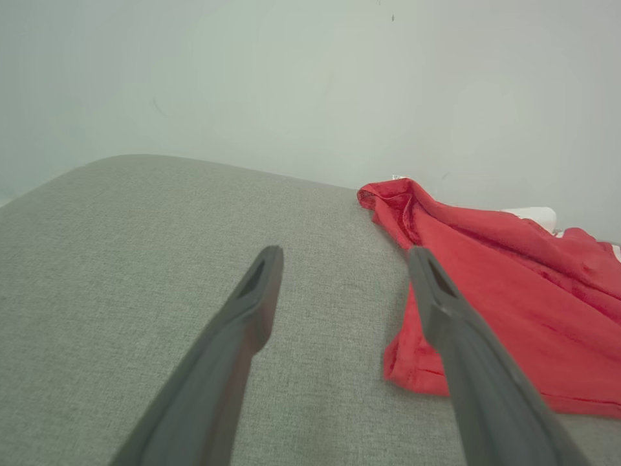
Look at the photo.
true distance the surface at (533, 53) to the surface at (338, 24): 13.8 inches.
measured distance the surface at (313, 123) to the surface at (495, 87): 13.7 inches.
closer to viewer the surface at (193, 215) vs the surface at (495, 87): The surface at (193, 215).
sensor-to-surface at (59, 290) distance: 9.3 inches.
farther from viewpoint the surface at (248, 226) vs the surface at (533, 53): The surface at (533, 53).
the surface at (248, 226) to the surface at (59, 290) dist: 6.2 inches.
